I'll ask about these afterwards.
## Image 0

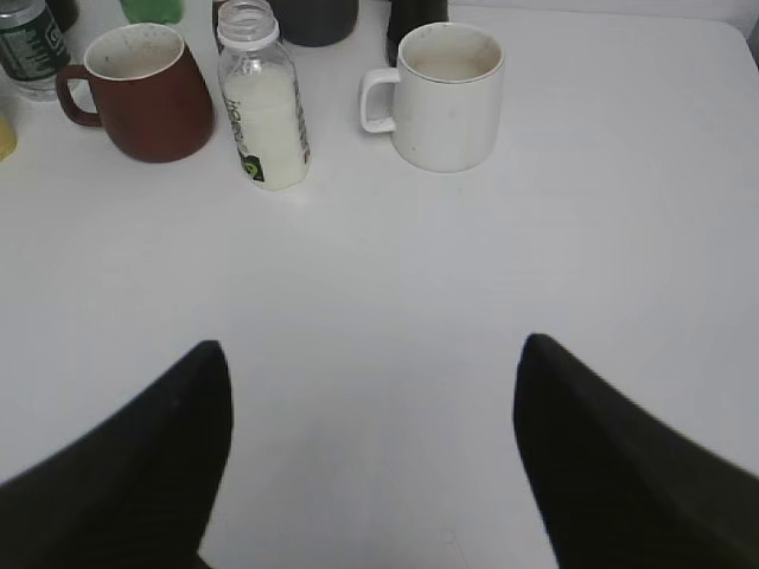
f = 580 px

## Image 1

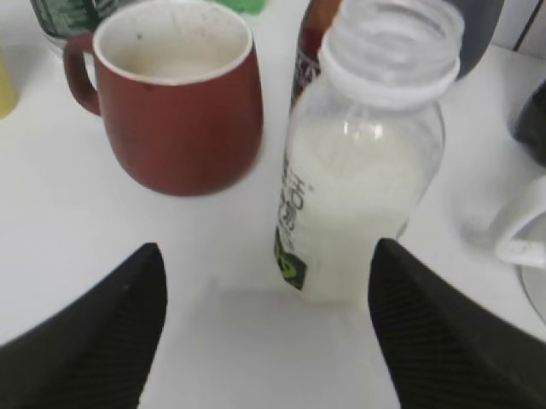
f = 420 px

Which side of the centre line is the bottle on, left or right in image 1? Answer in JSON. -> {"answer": "right"}
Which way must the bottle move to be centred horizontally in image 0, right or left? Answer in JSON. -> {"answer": "right"}
